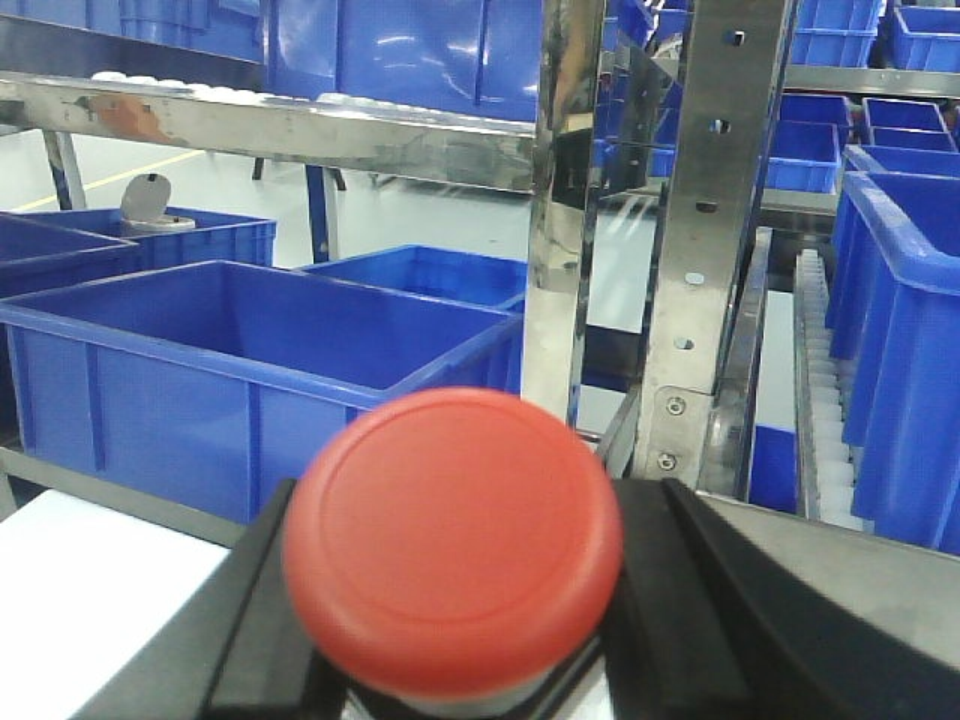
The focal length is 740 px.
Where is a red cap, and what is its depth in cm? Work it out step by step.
Pixel: (455, 539)
Endpoints: (301, 620), (603, 469)
Apparent size = √((603 − 301)² + (620 − 469)²) = 338 px
Actual size ≈ 3.8 cm
Distance = focal length × actual size / apparent size = 740 × 3.8 / 338 = 8.3 cm
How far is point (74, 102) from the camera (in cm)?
59.3
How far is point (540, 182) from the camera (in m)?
0.47
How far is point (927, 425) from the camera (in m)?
0.37
